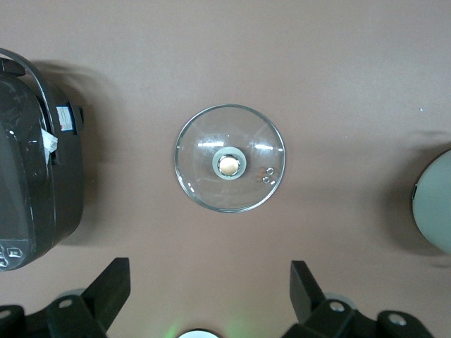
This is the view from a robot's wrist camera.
- the lid at column 230, row 149 in-plane gripper correction (cm; positive means left and down): -2, -7
